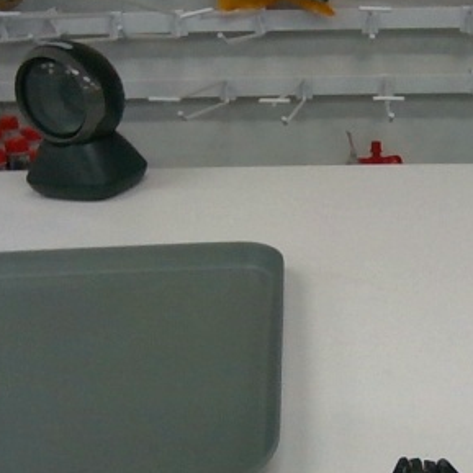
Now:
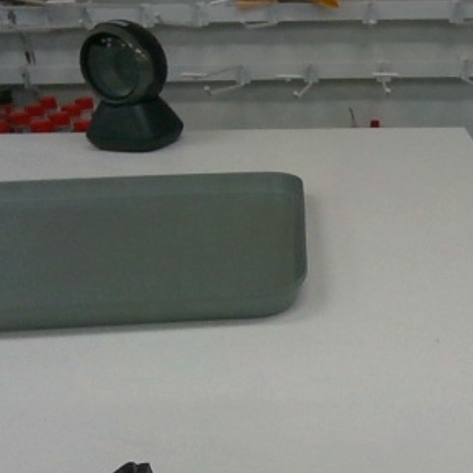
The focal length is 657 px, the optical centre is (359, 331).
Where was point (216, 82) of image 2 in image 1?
[198, 99]
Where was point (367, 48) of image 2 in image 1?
[367, 60]
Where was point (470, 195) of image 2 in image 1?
out of view
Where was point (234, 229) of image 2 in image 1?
[191, 332]
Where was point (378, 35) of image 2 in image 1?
[380, 45]
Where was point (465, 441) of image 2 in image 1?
out of view
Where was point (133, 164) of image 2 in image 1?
[80, 219]
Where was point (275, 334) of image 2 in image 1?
out of view
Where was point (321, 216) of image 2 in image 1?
[307, 306]
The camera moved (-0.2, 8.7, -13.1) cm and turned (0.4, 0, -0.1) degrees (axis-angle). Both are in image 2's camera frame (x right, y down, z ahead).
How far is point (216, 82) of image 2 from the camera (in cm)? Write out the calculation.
Match in image 1: (198, 99)
Lens distortion: small
Without the rotation = (198, 99) rotated by (-0.4, 0, 0.1) degrees = (199, 104)
Parallax in y = 104 - 82 = 22 px
Pixels from centre = 104 - 331 = -227 px
Depth = (focal length · move down - pixels from centre · move ahead) / parallax = (657 · 8.7 - (-227) · (-13.1)) / 22 = (5715.9 - 2973.7) / 22 = 2742.2 / 22 = 124.6 cm
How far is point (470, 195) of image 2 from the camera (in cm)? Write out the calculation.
Match in image 1: out of view, so can't triangulate
Estimated depth ≈ 62.5 cm
